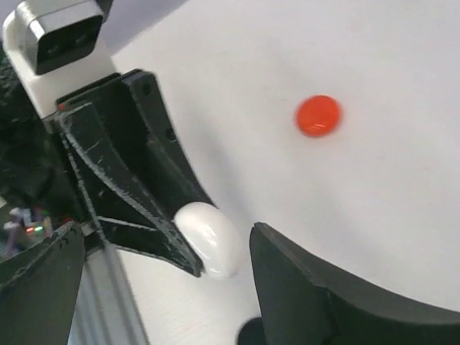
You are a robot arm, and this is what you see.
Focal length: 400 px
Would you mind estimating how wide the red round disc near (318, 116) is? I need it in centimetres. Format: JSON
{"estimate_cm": 5.0}
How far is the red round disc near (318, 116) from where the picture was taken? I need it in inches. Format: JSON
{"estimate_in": 16.9}
